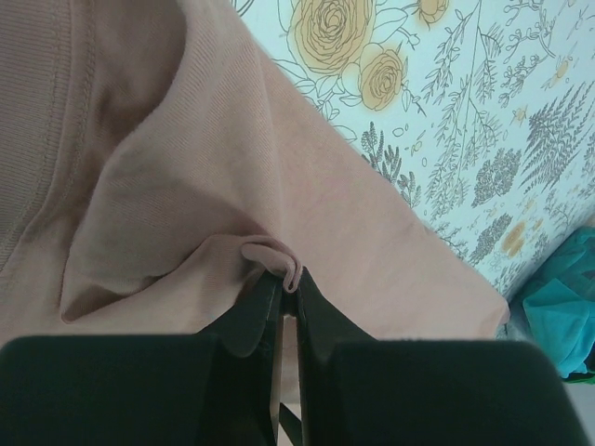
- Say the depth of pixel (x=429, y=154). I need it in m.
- Approximately 0.221 m
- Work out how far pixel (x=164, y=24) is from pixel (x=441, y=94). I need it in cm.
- Approximately 15.2 cm
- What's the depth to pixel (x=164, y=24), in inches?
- Approximately 4.0 in
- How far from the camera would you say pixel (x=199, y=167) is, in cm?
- Approximately 12.2 cm
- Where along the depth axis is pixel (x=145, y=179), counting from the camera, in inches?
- Approximately 4.5 in
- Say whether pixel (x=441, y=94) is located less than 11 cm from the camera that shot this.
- No
